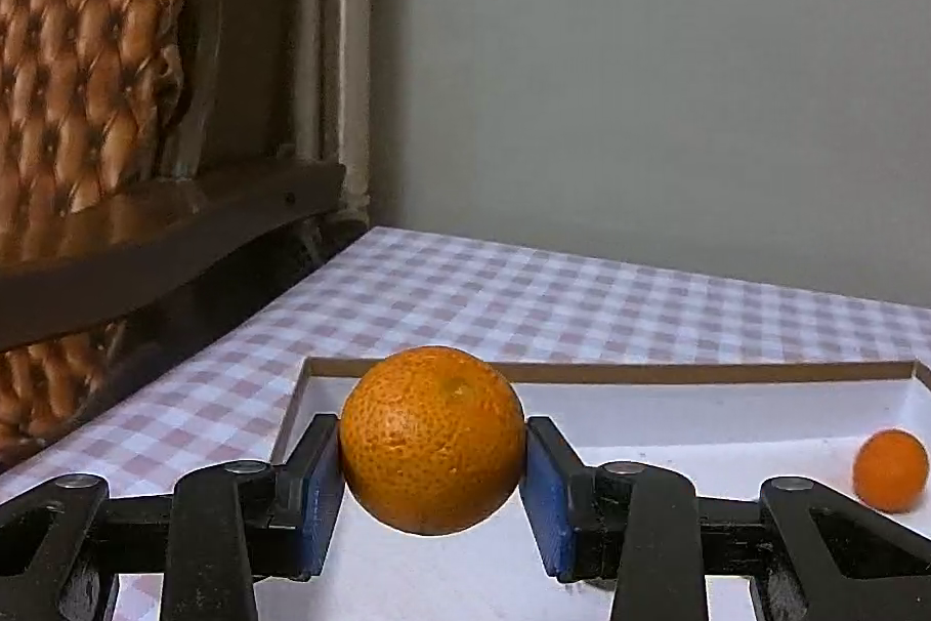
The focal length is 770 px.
the large orange at (431, 427) grasp width = 3.3 centimetres.
larger camera distance the small orange fruit at (892, 464) or the large orange at (431, 427) = The small orange fruit.
lens-to-shallow white box at (732, 427) distance = 35.6 centimetres.
